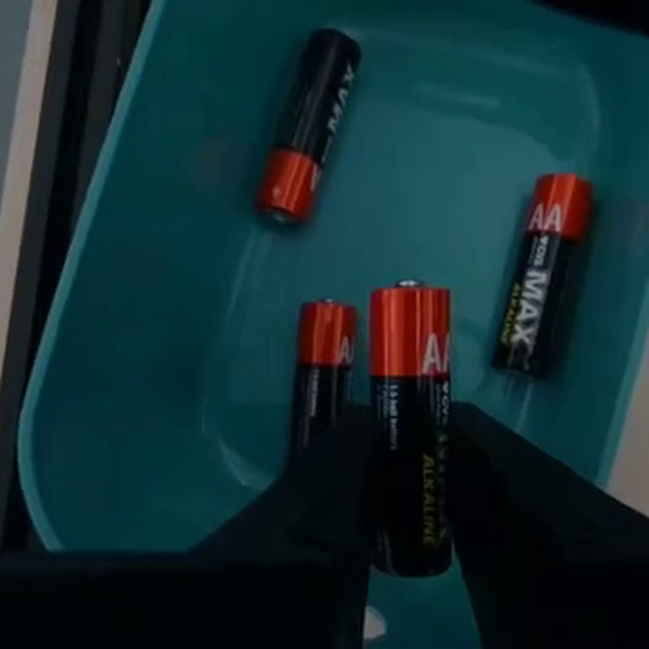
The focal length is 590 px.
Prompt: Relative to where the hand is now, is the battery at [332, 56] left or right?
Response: Left.

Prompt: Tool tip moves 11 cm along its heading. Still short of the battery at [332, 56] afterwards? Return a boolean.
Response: False

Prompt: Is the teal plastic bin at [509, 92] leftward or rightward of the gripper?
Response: Right.

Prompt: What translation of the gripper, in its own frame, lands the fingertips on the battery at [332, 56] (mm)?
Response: Left by 14 mm, up by 69 mm and forward by 54 mm.

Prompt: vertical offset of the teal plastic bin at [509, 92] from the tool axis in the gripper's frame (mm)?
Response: Up by 61 mm.

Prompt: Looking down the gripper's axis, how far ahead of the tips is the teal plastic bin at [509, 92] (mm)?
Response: Approx. 58 mm.

